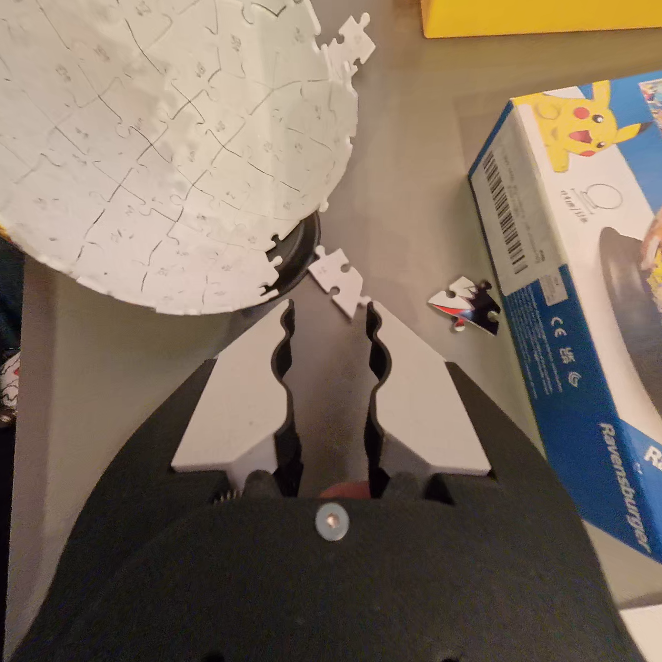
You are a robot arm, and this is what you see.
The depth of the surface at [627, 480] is 4 inches.
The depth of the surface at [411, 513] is 2 inches.
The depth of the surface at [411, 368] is 4 inches.
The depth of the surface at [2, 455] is 6 inches.
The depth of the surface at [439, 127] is 7 inches.
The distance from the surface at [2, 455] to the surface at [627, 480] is 12 inches.
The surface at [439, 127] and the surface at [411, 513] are 9 inches apart.
